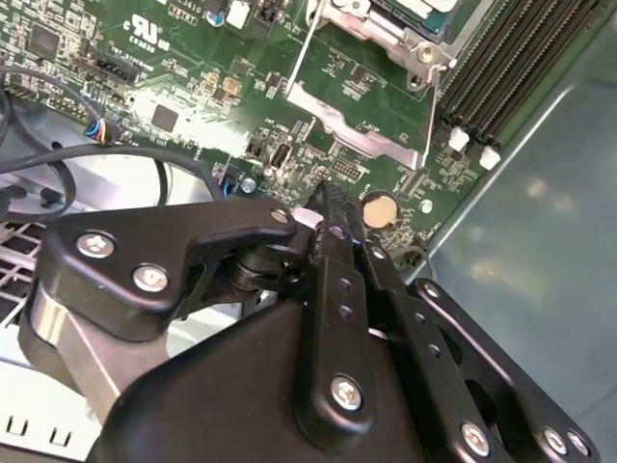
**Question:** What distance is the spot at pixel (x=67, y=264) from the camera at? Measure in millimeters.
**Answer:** Close to 63 mm.

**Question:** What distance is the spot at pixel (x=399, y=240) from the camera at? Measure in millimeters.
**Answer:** Close to 230 mm.

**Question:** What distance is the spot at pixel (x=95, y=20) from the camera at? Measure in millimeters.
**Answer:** Close to 167 mm.

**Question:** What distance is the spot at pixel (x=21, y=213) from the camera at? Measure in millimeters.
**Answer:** Close to 199 mm.

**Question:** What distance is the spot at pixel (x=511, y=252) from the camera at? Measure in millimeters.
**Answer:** Close to 174 mm.

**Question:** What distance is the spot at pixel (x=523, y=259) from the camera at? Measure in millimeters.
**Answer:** Close to 166 mm.

